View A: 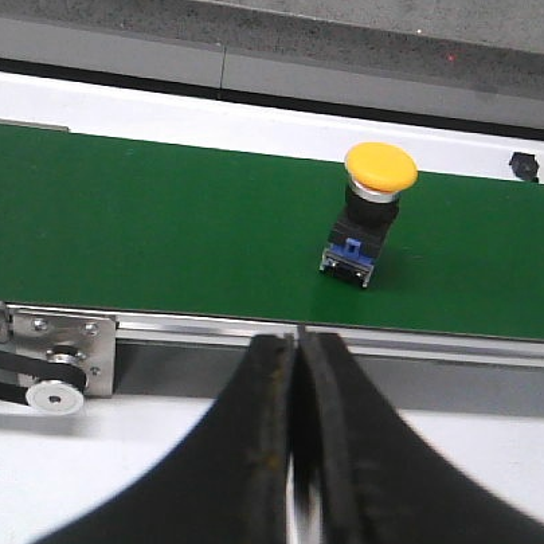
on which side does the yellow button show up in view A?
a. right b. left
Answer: a
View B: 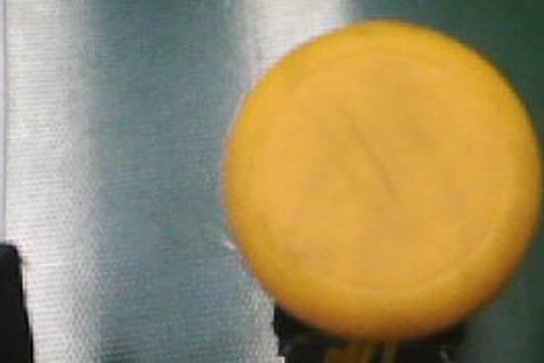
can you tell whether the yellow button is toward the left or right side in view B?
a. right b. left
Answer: a
